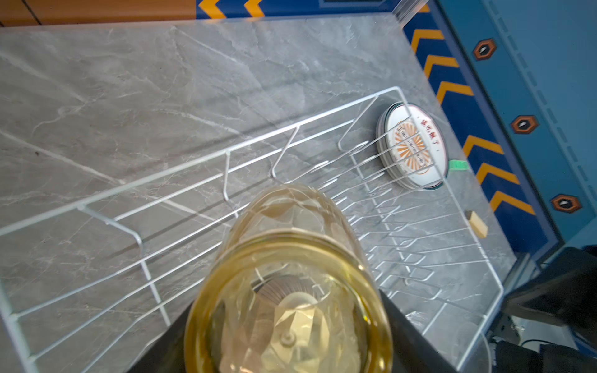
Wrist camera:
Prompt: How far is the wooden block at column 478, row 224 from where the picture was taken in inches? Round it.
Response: 20 inches

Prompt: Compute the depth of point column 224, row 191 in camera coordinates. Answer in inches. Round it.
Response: 12 inches

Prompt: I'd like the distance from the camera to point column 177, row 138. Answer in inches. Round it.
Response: 11 inches

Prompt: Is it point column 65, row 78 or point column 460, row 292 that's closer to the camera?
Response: point column 65, row 78

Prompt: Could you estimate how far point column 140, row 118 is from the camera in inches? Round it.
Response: 11 inches

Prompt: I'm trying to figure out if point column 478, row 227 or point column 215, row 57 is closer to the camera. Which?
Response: point column 215, row 57

